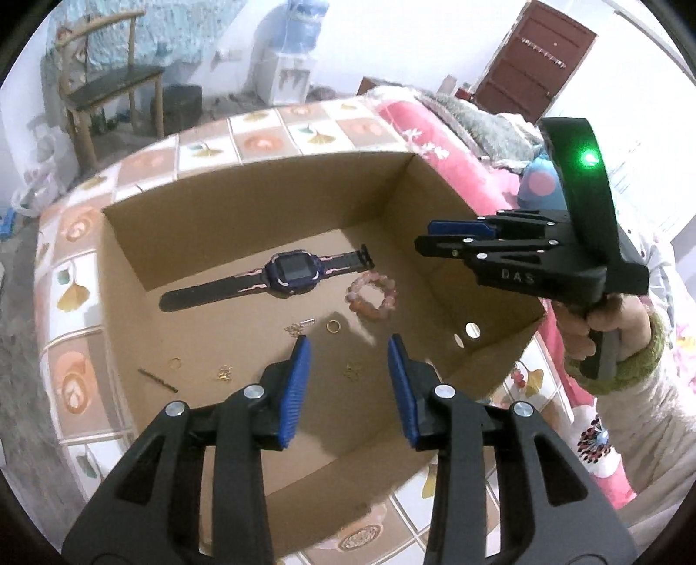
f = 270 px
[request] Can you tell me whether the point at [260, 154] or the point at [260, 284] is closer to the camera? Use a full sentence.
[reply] Looking at the point at [260, 154] and the point at [260, 284], what sits nearer the lens is the point at [260, 284].
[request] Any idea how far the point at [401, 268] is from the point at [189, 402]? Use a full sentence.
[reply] A string stretched from the point at [401, 268] to the point at [189, 402] would measure 10.5 in.
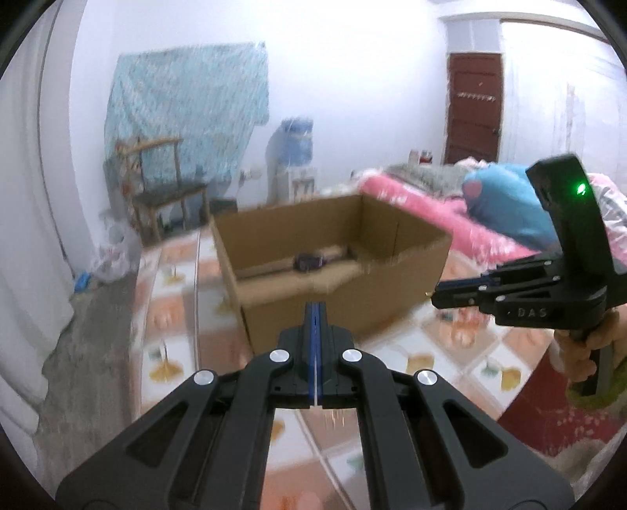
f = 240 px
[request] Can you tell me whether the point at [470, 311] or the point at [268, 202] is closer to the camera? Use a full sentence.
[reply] Looking at the point at [470, 311] and the point at [268, 202], what sits nearer the lens is the point at [470, 311].
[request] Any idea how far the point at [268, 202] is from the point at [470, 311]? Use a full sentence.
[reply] A string stretched from the point at [268, 202] to the point at [470, 311] would measure 76.6 in.
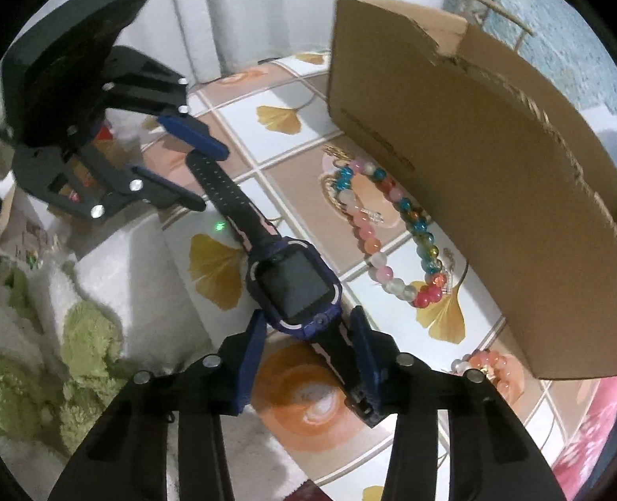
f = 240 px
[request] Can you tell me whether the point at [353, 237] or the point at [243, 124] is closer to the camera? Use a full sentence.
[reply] Looking at the point at [353, 237] and the point at [243, 124], what sits nearer the lens is the point at [353, 237].
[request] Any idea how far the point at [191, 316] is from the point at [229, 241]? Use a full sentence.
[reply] A string stretched from the point at [191, 316] to the point at [229, 241] would measure 1.9 in.
